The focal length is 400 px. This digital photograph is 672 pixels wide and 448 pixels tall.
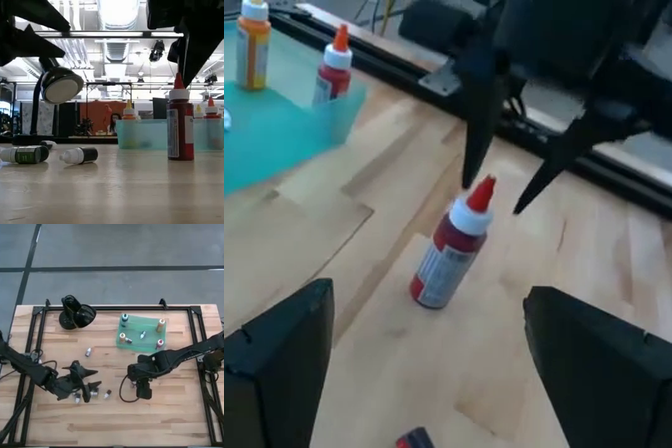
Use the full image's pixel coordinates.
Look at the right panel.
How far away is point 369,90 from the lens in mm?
581

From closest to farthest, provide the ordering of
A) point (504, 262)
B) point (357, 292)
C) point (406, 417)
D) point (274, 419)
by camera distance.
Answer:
point (274, 419)
point (406, 417)
point (357, 292)
point (504, 262)

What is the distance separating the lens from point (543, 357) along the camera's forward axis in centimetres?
9.9

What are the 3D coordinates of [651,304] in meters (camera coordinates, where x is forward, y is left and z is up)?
(0.453, -0.213, -0.085)

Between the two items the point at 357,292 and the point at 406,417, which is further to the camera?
the point at 357,292

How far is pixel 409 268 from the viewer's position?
0.353 metres

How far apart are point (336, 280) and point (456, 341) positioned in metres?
0.105

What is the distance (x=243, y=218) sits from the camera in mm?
319

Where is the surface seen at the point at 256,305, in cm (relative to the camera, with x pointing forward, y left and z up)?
(26.8, 13.4, -5.7)

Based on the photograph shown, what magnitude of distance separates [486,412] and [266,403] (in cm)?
25.1

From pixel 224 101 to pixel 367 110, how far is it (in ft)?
0.587

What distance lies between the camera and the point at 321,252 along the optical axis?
1.070 ft

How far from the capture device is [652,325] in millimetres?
426

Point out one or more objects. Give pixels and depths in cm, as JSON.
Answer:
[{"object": "translucent teal tray", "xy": [264, 131], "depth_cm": 32.0}]

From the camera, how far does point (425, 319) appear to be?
319 mm

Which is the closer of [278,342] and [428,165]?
[278,342]

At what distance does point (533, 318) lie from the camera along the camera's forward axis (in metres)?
0.104

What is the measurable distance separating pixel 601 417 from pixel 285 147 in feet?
1.154
